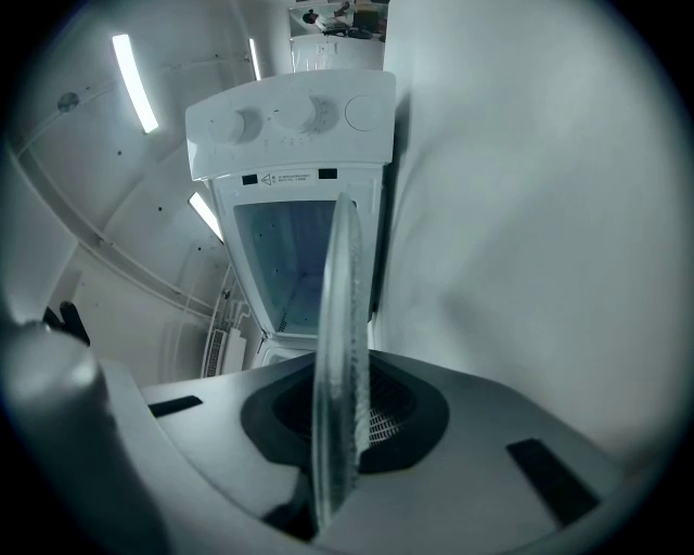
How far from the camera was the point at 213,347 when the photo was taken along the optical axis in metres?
2.157

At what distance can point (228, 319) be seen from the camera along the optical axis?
103.21 inches

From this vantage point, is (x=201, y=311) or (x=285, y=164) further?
(x=201, y=311)

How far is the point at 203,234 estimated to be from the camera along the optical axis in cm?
241.7

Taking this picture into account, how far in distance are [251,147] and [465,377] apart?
24.8 cm

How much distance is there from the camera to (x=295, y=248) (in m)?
0.493

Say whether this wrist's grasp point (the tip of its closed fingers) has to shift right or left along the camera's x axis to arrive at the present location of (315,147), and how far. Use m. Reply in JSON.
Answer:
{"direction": "left", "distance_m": 0.026}

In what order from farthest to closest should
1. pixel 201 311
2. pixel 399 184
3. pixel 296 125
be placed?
pixel 201 311
pixel 399 184
pixel 296 125

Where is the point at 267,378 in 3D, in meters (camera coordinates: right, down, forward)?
(-0.039, 0.050, 0.065)

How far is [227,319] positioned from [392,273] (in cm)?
346.4

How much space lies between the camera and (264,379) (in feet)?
0.209

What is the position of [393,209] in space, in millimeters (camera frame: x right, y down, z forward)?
(59, -86, 208)

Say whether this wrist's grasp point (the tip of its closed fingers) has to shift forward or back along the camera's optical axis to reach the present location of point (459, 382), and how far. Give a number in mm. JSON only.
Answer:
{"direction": "back", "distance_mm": 47}

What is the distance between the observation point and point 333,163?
167mm

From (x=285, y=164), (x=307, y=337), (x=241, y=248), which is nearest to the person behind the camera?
(x=285, y=164)

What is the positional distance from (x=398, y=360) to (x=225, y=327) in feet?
11.568

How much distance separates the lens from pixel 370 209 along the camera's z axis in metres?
0.198

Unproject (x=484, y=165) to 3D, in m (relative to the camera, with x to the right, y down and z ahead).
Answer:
(0.060, -0.048, 0.052)

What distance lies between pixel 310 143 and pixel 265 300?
278 millimetres

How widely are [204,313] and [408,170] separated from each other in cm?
357.2

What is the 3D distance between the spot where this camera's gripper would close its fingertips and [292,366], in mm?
37

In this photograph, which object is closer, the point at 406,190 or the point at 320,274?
the point at 406,190

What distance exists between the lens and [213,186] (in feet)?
0.568

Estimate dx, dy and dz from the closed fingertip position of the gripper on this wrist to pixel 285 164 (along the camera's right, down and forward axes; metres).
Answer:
(-0.059, -0.167, 0.040)

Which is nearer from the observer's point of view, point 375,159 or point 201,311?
point 375,159

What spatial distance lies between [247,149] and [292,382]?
0.207m

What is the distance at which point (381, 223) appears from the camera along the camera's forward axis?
216 millimetres
